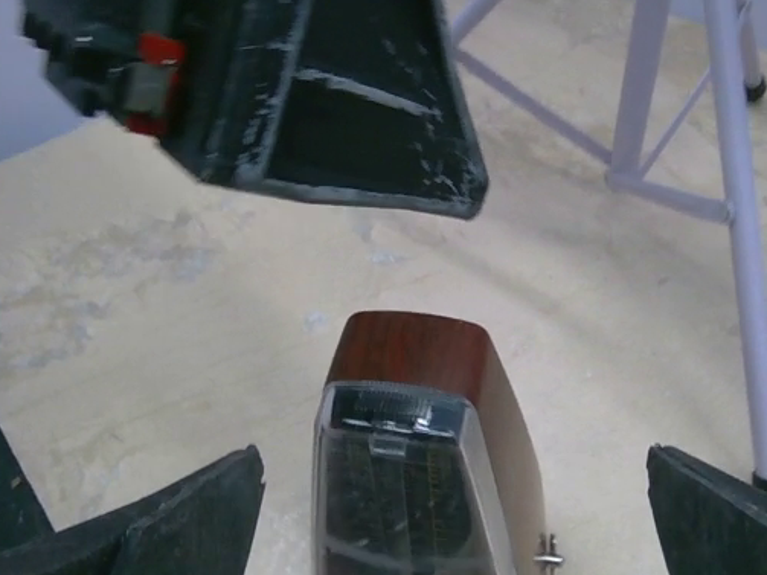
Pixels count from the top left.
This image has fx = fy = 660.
gap between jaw tips and the metronome at <436, 558>? Use centimetres. Tell me briefly.
About 5.6 centimeters straight-line.
